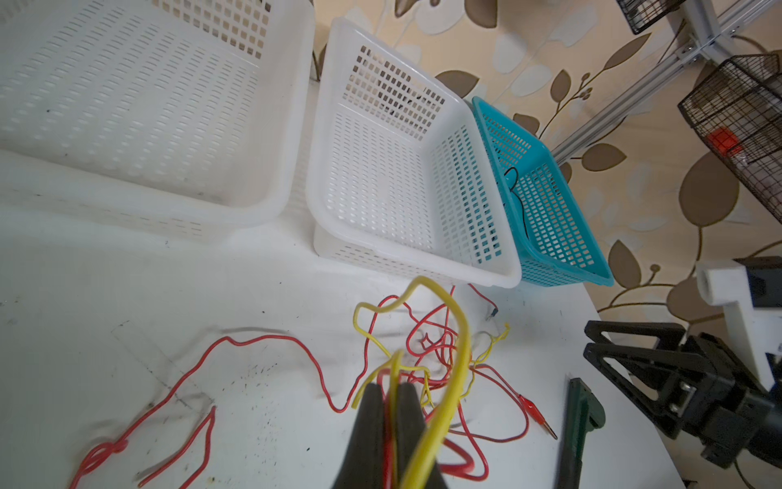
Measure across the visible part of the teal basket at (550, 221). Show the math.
Real size ≈ 37.1 cm
Edges: (477, 97), (570, 283)
Size in the image = √((570 - 477)² + (283 - 97)²) = 208 px
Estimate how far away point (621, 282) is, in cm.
65.8
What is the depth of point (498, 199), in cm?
37.9
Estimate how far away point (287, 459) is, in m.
0.214
